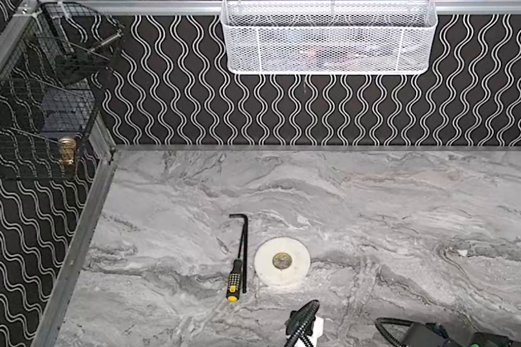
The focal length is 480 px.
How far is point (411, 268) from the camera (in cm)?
100.9
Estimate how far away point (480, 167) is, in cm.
118.9
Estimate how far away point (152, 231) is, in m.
1.07
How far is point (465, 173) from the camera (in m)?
1.18
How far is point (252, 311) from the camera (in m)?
0.95
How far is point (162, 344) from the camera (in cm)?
90.8
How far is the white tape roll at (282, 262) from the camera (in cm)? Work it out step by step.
Edge pixels: (264, 281), (301, 244)
Physical size: about 11.2 cm
Size in pixels = sqrt((301 - 264)^2 + (281 - 244)^2) = 52 px
Depth = focal length * physical size / size in pixels = 480 * 11.2 / 52 = 103.4 cm
